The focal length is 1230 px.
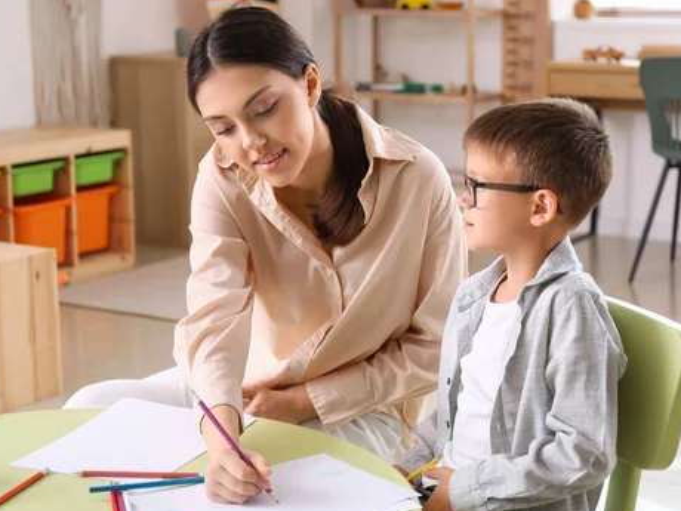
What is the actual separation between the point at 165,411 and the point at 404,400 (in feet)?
1.44

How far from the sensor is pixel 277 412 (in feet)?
5.65

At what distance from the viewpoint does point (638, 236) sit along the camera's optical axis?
5546 mm

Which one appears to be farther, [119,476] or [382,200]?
[382,200]

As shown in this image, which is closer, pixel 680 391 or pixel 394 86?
pixel 680 391

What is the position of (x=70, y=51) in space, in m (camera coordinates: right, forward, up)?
(-1.13, 5.20, 0.86)

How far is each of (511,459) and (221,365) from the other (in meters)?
0.43

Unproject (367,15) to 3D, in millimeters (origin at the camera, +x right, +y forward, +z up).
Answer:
(138, 6182, 1207)

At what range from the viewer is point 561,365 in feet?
4.43

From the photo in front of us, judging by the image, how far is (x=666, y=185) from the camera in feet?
17.9

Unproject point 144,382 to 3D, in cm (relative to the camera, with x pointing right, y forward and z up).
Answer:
(-29, 185, -19)

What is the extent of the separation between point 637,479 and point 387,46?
4993mm

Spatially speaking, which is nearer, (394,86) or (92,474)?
(92,474)

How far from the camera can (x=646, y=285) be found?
14.9ft

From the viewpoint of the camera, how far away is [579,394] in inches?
52.6

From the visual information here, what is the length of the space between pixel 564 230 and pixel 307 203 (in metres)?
0.47

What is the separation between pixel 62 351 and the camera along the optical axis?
378cm

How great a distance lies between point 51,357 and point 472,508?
2.18m

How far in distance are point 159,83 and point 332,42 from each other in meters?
1.22

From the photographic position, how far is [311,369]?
5.88 feet

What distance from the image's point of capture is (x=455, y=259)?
1819 mm

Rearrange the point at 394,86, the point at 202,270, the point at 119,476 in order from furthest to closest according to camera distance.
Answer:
the point at 394,86
the point at 202,270
the point at 119,476

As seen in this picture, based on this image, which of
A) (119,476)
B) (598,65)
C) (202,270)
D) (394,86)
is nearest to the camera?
(119,476)
